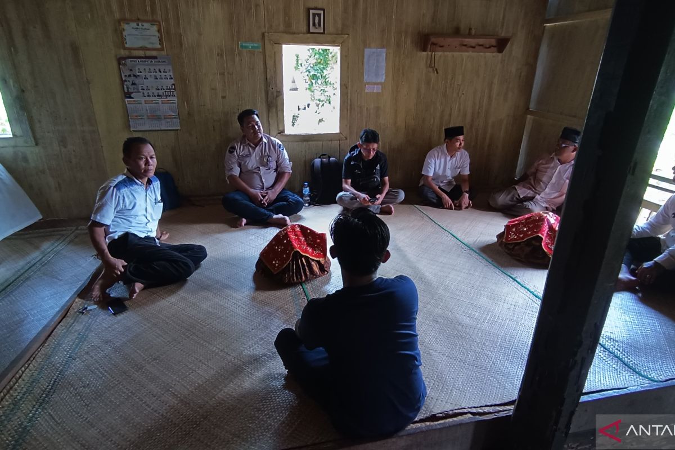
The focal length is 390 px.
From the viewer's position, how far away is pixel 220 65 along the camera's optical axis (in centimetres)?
356

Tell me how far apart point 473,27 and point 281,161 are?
2.43m

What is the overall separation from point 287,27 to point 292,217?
5.73 ft

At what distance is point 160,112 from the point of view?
3.56m

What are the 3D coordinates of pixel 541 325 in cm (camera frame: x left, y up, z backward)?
(-65, -32, -123)

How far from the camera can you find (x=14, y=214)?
3199 mm

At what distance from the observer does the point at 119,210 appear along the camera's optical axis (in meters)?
2.33

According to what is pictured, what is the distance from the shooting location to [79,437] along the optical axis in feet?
4.66

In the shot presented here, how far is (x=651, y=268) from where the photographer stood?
2.28m

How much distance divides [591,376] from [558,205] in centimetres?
223

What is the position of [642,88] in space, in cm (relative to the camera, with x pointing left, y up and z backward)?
(-70, 31, -89)

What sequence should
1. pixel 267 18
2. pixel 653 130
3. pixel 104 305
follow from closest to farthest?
pixel 653 130 → pixel 104 305 → pixel 267 18

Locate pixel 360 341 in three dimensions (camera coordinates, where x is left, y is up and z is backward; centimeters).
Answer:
(-7, -36, -120)

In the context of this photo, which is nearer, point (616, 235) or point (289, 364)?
point (616, 235)

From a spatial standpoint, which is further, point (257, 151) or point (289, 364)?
point (257, 151)

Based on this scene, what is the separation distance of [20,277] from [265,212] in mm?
1739

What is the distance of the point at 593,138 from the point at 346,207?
9.28 ft

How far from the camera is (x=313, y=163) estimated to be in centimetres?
395

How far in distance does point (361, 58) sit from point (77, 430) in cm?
361

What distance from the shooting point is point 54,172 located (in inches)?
133

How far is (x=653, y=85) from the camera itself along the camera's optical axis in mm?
875

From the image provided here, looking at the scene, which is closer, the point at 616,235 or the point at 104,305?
the point at 616,235

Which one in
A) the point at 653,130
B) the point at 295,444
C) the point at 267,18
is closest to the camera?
the point at 653,130
